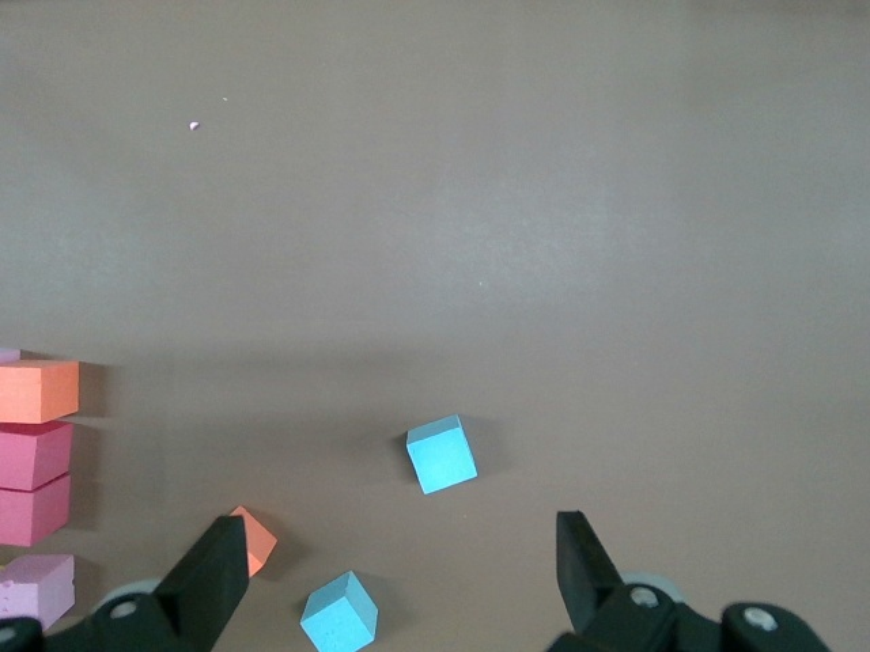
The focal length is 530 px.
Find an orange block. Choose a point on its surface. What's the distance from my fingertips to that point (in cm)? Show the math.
Where the fingertips would meet: pixel (403, 519), depth: about 16.4 cm
Orange block: pixel (37, 387), depth: about 53.8 cm
Forward = object depth - fingertip depth = 53.8 - 16.4 = 37.4 cm
Right of the fingertips: about -40.3 cm
Down from the fingertips: about 0.2 cm
Straight-line distance = sqrt(forward^2 + right^2 + down^2) = sqrt(37.4^2 + (-40.3)^2 + 0.2^2) = 55.0 cm
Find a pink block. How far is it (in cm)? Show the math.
Location: (34, 451)
Opposite edges: (36, 425), (36, 486)
Size in the image = 486 - 425 = 61 px
True size: about 6.4 cm
Depth = focal length * true size / size in the image = 530 * 6.4 / 61 = 55.6 cm
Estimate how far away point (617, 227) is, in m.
0.604
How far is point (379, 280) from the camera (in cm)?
60.3
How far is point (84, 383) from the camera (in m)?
0.606
